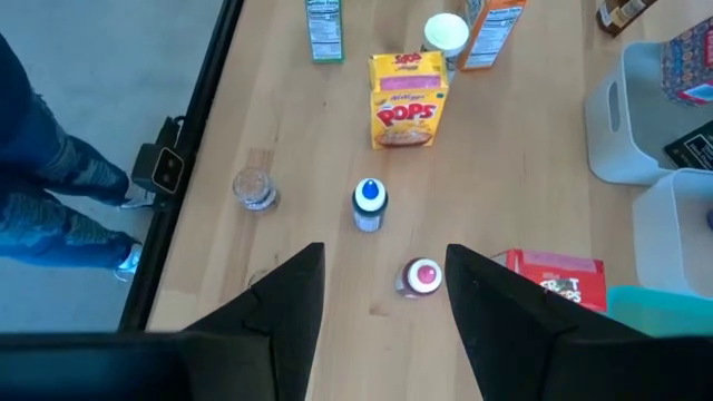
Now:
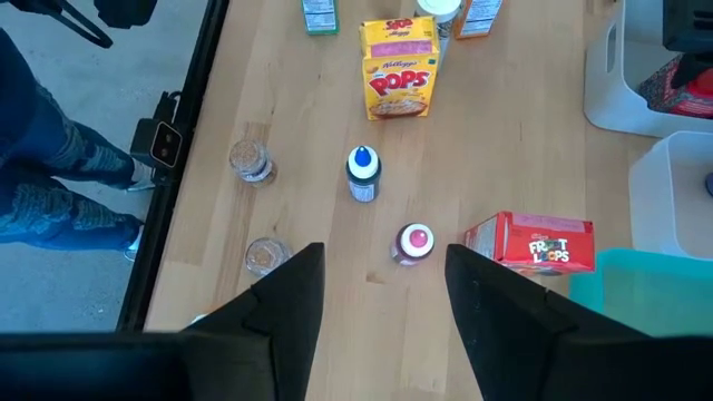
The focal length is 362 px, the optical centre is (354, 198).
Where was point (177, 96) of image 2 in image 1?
[180, 121]
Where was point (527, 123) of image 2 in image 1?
[531, 155]
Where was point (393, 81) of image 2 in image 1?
[400, 113]
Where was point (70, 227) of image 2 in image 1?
[62, 242]
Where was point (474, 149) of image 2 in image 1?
[478, 181]
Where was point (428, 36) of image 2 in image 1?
[436, 70]
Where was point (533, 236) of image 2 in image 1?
[544, 275]
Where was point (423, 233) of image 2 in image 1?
[432, 269]
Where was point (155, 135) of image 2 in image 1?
[157, 161]
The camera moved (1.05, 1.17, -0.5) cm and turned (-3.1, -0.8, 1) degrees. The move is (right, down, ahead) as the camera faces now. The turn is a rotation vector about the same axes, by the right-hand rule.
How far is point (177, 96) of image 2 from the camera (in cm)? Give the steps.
Same point in image 1: (180, 121)
Lens distortion: small
Corrected for the turn = (180, 121) rotated by (3.1, 0.8, -1) degrees = (183, 104)
Shift in y = 104 - 96 = 8 px, too small to triangulate
Estimated depth ≈ 45.1 cm
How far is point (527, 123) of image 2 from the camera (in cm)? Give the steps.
Same point in image 1: (531, 155)
Lens distortion: small
Corrected for the turn = (531, 155) rotated by (3.1, 0.8, -1) degrees = (538, 131)
Shift in x = 538 - 527 = 11 px
Pixels from centre = 538 - 354 = 184 px
Depth = (focal length × move right - pixels from centre × move ahead) / shift = (362 × 1.05 - 184 × (-0.5)) / 11 = (380.1 - (-92)) / 11 = 472.1 / 11 = 42.9 cm
